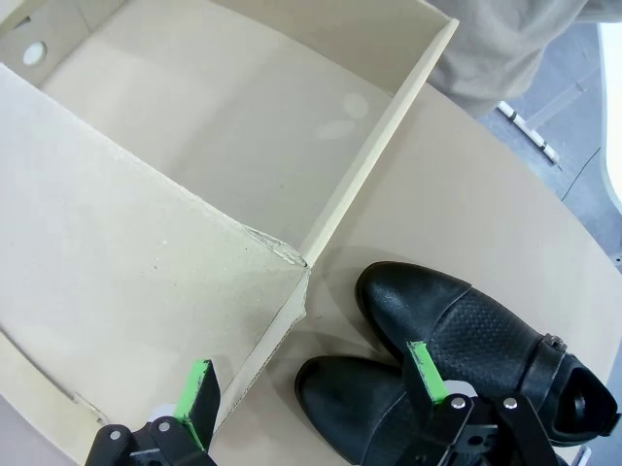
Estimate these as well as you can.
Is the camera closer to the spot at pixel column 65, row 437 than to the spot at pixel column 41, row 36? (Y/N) Y
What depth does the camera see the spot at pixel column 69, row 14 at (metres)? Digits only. 0.232
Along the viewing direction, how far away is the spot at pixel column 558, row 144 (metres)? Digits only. 1.486
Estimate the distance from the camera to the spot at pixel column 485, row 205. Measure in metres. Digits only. 0.317
